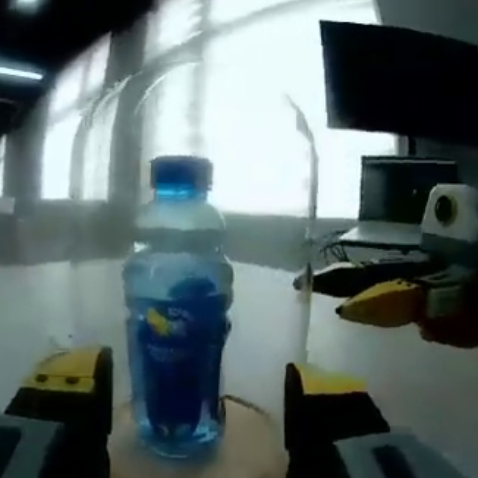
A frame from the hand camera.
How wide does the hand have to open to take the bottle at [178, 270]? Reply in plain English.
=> A grasp on the bottle at [178, 270] requires a jaw opening of about 2.3 inches.
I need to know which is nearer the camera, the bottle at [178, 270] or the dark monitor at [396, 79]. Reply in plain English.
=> The nearer to the camera, of the bottle at [178, 270] and the dark monitor at [396, 79], is the bottle.
